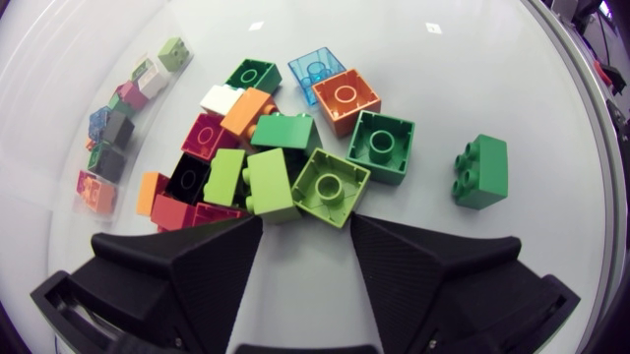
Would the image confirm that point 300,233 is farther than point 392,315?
Yes

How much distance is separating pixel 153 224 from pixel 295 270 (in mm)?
128

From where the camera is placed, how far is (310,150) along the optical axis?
0.380 feet

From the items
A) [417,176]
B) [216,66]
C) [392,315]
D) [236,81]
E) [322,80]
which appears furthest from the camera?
[216,66]

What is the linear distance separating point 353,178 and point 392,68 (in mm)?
100

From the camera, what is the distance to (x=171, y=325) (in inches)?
1.26

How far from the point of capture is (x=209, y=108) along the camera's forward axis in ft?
0.453

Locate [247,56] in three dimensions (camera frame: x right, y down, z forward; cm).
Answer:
(-5.8, -10.4, 20.1)

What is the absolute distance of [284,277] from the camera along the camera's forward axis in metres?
0.115

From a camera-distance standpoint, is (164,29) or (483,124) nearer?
(483,124)

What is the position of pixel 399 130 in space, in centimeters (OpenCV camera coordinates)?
(5.3, -1.7, 11.8)

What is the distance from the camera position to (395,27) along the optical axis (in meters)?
0.175

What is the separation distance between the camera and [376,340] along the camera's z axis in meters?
0.088

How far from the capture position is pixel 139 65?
0.162 metres

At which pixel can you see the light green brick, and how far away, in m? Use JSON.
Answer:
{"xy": [332, 187], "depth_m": 0.115}

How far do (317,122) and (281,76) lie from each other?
4.9 centimetres

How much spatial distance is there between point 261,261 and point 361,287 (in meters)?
0.060

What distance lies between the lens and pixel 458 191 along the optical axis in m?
0.101
